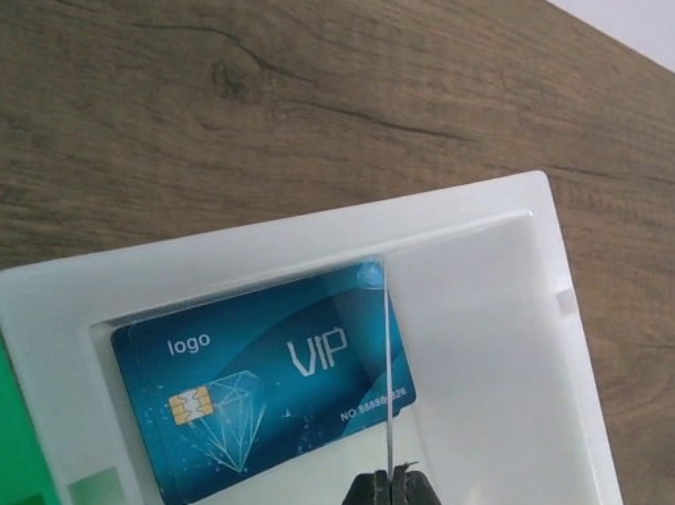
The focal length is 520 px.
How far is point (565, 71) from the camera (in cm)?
25.9
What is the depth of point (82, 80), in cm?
14.7
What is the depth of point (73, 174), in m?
0.145
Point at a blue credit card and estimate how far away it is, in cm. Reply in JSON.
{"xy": [246, 382], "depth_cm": 15.2}
